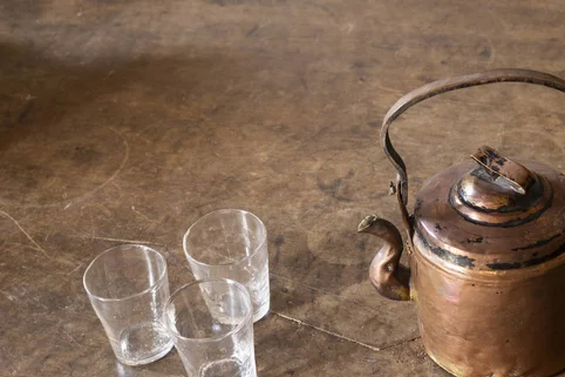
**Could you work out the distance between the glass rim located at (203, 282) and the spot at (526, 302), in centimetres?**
The distance is about 26.7 centimetres.

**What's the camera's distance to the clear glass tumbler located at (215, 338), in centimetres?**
Depth: 113.2 centimetres.

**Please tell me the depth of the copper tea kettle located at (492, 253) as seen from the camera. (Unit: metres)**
Approximately 1.084 metres.

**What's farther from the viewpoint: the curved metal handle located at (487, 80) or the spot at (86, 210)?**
The farther one is the spot at (86, 210).

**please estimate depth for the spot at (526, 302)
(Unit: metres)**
Estimated at 1.107 metres.

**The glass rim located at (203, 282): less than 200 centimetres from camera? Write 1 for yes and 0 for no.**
1

